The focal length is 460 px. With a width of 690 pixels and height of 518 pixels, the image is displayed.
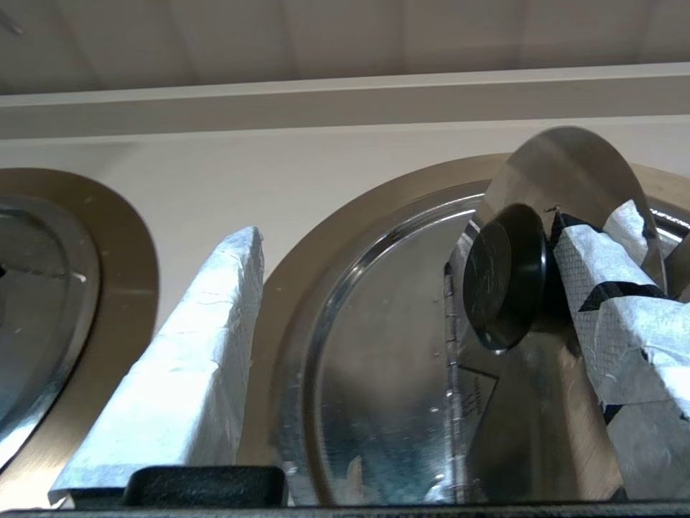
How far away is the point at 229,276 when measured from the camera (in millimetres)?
97

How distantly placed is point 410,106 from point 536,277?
0.686ft

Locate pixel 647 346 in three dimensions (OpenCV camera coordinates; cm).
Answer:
(4.9, 1.4, 7.2)

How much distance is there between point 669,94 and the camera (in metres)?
0.261

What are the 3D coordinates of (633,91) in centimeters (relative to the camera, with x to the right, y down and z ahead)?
(17.2, -9.9, 26.4)

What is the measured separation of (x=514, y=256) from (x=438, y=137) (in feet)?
0.627

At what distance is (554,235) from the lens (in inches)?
4.39

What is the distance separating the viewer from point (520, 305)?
0.114 m

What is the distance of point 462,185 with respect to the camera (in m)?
0.235

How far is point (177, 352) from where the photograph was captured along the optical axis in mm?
78

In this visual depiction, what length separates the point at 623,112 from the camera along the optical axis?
27.3 cm

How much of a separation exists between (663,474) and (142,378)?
80 mm

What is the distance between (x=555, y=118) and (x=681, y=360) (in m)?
0.251

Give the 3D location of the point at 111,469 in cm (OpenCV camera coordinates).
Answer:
(-3.0, 2.7, 6.0)

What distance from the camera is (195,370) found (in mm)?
75

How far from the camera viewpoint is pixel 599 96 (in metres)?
0.270
